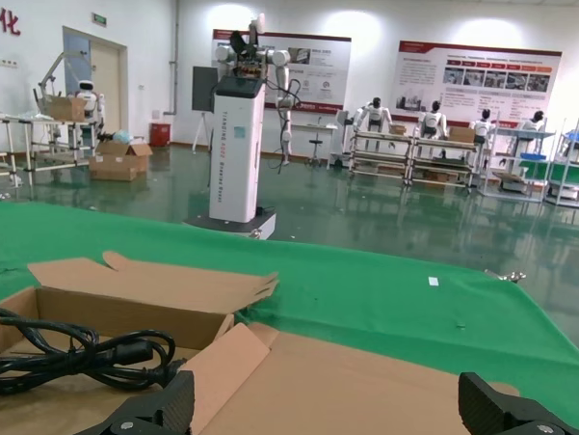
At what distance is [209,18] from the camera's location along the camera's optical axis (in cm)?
662.8

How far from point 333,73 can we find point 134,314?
21.382ft

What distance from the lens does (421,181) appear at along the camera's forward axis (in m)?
5.956

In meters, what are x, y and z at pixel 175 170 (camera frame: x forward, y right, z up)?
(5.494, -1.640, 0.680)

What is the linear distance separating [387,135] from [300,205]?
8.120 feet

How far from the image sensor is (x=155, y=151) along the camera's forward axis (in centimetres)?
658.7

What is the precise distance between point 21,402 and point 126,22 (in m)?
7.017

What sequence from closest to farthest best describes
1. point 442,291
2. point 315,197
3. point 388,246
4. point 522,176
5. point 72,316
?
point 72,316
point 442,291
point 388,246
point 315,197
point 522,176

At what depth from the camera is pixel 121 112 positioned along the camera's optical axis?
20.798 ft

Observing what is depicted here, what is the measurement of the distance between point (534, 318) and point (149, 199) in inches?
155.43

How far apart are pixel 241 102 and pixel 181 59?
5217 millimetres

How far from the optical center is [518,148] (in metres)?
5.761

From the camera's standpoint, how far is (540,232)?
4027 millimetres

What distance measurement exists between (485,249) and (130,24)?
20.303 ft

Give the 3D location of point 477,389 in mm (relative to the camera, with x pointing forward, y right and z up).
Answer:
(129, 66, -60)

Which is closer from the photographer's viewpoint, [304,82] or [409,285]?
[409,285]

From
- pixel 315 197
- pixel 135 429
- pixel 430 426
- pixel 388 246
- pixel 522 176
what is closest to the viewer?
pixel 135 429

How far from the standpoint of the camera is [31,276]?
588mm

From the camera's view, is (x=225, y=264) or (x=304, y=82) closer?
(x=225, y=264)

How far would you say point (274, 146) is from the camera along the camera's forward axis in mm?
6388

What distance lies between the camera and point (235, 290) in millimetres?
556

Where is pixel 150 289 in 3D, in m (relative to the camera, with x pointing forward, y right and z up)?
(0.522, -0.191, -0.100)

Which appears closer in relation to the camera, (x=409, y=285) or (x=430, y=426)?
(x=430, y=426)
